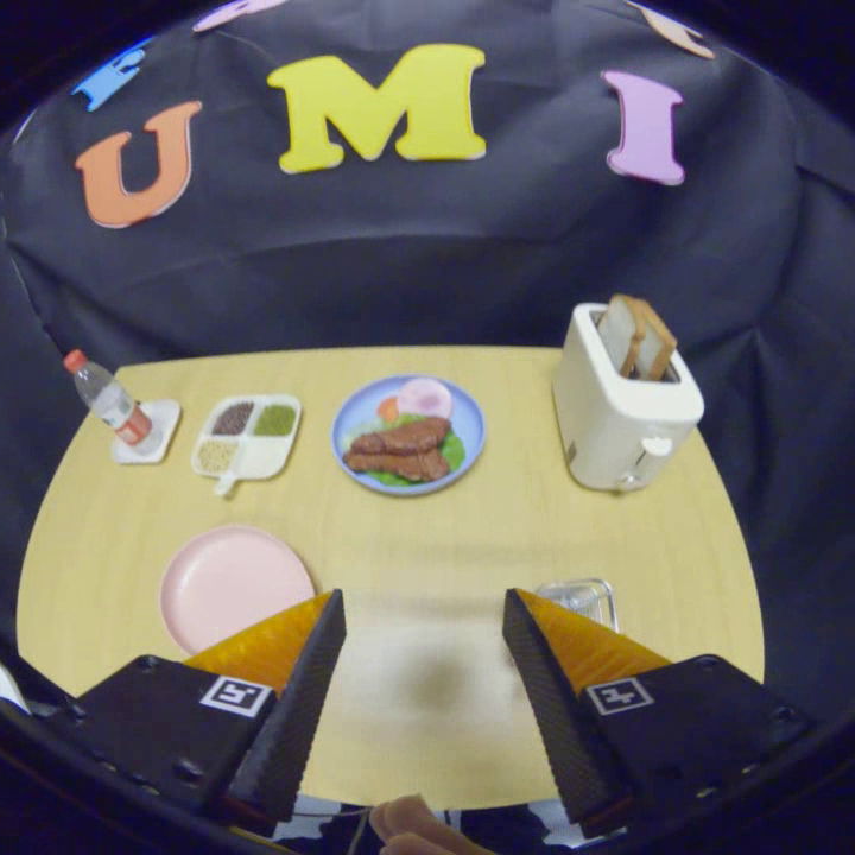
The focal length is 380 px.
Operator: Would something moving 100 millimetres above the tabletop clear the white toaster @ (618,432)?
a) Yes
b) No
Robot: b)
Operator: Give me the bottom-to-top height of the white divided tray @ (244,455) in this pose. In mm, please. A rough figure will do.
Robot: 19 millimetres
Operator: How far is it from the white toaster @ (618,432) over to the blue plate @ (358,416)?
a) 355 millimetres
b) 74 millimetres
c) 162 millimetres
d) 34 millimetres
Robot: a)
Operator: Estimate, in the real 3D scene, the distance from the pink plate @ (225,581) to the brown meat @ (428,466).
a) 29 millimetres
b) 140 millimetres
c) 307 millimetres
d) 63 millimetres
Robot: c)
